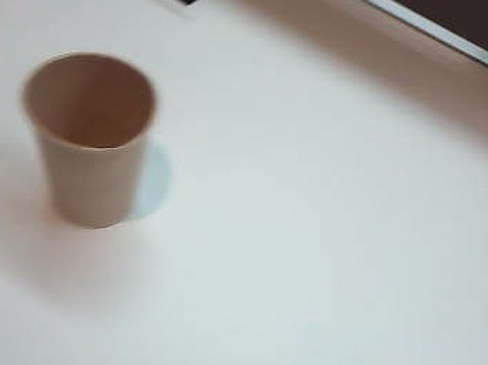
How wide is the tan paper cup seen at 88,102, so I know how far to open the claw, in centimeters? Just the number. 6.4
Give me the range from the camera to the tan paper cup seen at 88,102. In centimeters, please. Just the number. 40.3
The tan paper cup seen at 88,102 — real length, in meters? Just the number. 0.105
